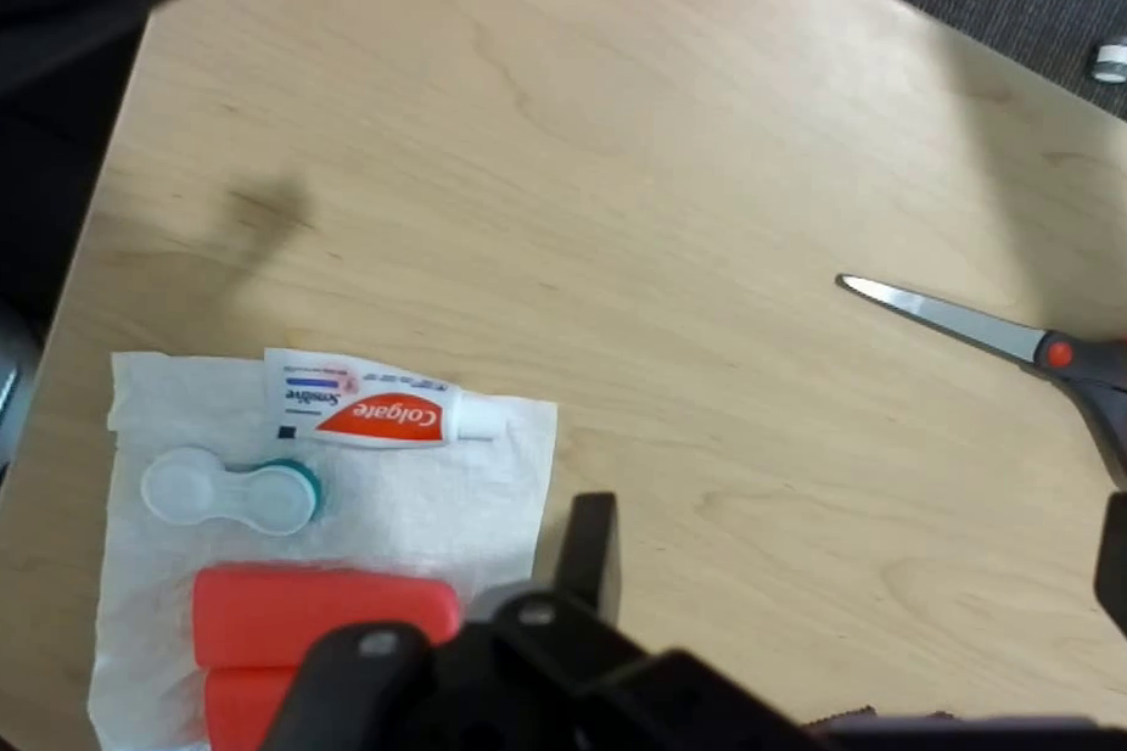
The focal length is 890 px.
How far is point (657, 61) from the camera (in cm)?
36.0
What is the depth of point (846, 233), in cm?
38.5
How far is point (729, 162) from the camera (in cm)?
37.2
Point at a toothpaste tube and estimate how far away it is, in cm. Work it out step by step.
Position in the image: (354, 403)
Endpoints: (267, 391), (503, 419)
Apparent span = √((503 - 267)² + (419 - 391)²) = 238 px
Real span ≈ 9.6 cm
Distance from the camera = focal length × real span / apparent span = 890 × 9.6 / 238 = 35.9 cm
